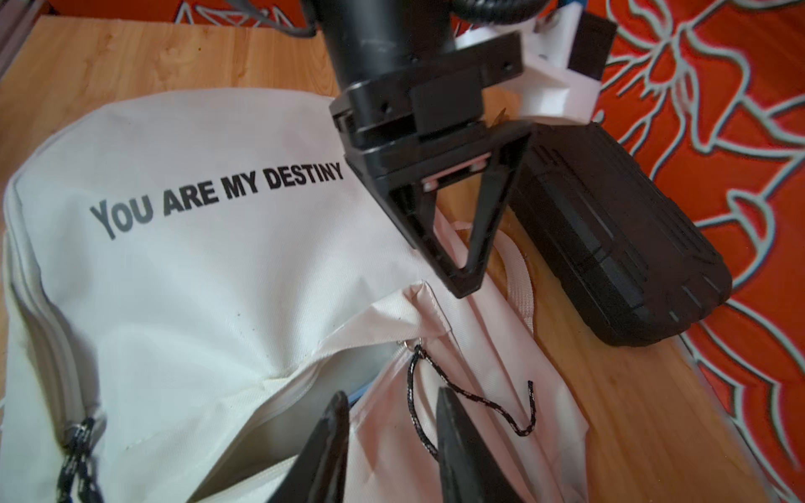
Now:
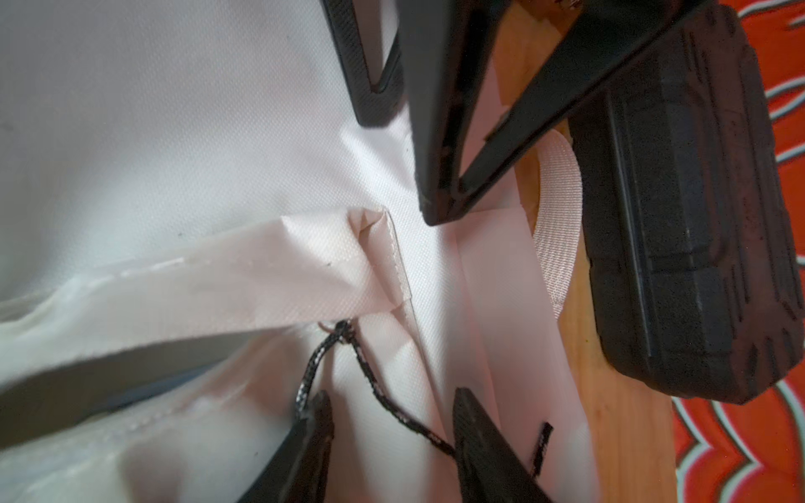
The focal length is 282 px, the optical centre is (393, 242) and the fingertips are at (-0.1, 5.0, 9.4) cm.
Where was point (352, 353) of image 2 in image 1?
[429, 363]
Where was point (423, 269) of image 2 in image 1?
[456, 315]
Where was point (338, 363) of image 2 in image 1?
[423, 369]
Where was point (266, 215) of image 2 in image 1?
[365, 305]
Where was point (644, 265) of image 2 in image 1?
[578, 270]
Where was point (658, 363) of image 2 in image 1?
[617, 326]
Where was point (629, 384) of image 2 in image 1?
[634, 353]
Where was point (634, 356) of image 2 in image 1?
[605, 328]
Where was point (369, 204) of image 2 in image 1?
[413, 282]
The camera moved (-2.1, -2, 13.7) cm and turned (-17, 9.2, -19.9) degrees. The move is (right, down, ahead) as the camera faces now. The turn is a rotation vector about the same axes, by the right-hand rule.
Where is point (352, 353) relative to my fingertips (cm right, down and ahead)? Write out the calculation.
Match in image 1: (429, 363)
Lens distortion: small, but non-square pixels can throw off triangulation
Estimated depth ~ 10.5 cm
Right of the camera ~ -1.5 cm
Down from the camera ~ 3.9 cm
From the fingertips = (right, down, depth) - fingertips = (-1.5, 3.9, 10.5) - (-0.1, 5.0, 9.4) = (-1.4, -1.1, 1.1) cm
Between the fingers? maybe
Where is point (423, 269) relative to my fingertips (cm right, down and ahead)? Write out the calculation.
Match in image 1: (456, 315)
Lens distortion: small, but non-square pixels can throw off triangulation
Estimated depth ~ 12.0 cm
Right of the camera ~ 1.3 cm
Down from the camera ~ 1.0 cm
From the fingertips = (right, down, depth) - fingertips = (1.3, 1.0, 12.0) - (-0.1, 5.0, 9.4) = (1.4, -4.0, 2.6) cm
Between the fingers? no
